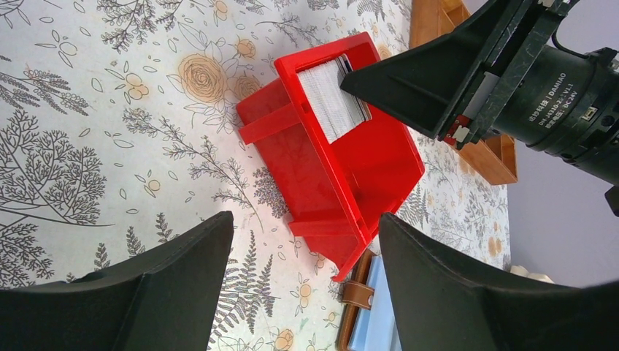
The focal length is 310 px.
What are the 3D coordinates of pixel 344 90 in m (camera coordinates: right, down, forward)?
(0.025, -0.066, 0.235)

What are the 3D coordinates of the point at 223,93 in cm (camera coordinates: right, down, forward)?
(-7.1, -6.9, 25.3)

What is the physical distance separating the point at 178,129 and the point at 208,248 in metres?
0.14

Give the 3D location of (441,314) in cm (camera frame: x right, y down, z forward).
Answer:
(3.4, 3.5, 8.0)

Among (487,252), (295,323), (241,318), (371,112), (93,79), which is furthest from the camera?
(487,252)

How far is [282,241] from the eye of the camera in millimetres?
271

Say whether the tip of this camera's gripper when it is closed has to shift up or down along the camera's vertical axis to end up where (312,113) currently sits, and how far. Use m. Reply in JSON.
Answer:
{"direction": "up", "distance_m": 0.062}

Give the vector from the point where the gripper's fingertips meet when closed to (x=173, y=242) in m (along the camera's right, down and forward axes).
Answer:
(-0.043, 0.002, -0.046)

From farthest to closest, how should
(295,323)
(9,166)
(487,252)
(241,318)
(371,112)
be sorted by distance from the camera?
(487,252)
(371,112)
(295,323)
(241,318)
(9,166)

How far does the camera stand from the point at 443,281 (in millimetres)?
79

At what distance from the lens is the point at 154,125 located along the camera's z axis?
0.21 m

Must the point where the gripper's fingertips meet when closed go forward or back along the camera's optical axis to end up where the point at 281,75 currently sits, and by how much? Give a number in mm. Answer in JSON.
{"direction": "forward", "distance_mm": 50}

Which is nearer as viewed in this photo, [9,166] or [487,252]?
[9,166]

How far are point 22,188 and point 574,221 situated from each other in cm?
88.5

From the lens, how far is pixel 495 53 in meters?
0.18

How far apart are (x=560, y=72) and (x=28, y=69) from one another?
0.30 meters

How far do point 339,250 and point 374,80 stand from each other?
134 mm

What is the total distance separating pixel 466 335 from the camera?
2.67 inches

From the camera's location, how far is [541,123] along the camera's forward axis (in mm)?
185

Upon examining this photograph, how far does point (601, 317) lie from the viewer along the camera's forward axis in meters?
0.04

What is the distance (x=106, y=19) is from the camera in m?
0.20

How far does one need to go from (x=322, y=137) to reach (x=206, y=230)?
11.6 cm

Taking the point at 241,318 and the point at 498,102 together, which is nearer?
the point at 498,102

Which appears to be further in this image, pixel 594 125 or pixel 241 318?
pixel 241 318

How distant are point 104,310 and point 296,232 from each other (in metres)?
0.22

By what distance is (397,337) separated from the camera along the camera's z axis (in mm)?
343

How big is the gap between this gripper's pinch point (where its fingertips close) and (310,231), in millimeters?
112
